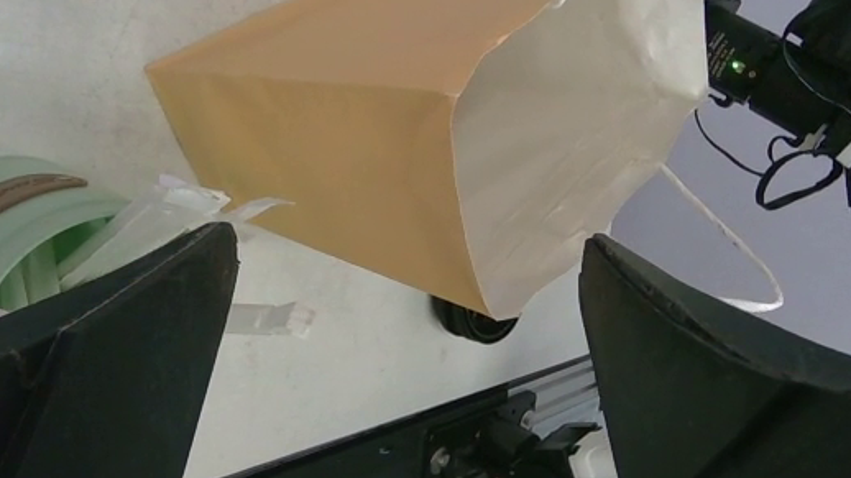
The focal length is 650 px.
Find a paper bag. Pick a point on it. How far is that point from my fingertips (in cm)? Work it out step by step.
Where the fingertips would meet: pixel (405, 242), depth ≈ 14.9 cm
Paper bag: pixel (531, 110), depth ≈ 44.9 cm
Forward = object depth - fingertip depth = 44.9 - 14.9 = 30.0 cm
Right of the fingertips ≈ 7.7 cm
Down from the fingertips ≈ -5.7 cm
Distance = sqrt(forward^2 + right^2 + down^2) = sqrt(30.0^2 + 7.7^2 + (-5.7)^2) = 31.5 cm
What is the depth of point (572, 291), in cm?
86.0
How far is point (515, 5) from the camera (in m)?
0.280
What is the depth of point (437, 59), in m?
0.255
